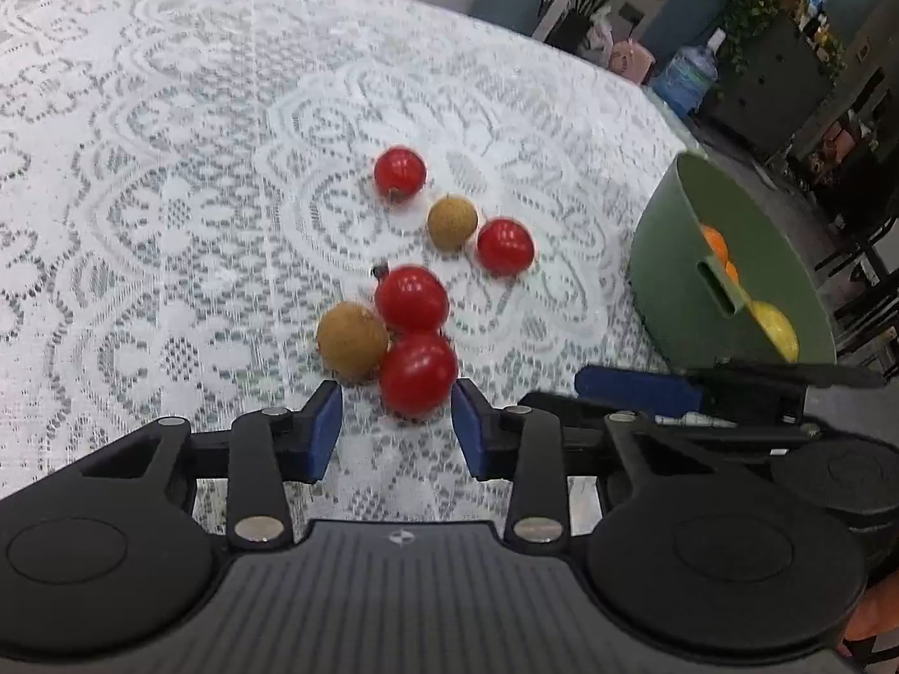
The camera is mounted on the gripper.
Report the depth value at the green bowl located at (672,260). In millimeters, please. 238 mm
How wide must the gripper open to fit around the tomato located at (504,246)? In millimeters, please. 31 mm
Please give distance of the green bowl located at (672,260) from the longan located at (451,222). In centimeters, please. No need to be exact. 13 cm
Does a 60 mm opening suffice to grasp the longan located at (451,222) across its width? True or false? true
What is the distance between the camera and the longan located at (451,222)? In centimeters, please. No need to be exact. 24 cm
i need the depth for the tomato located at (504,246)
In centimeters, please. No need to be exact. 24 cm
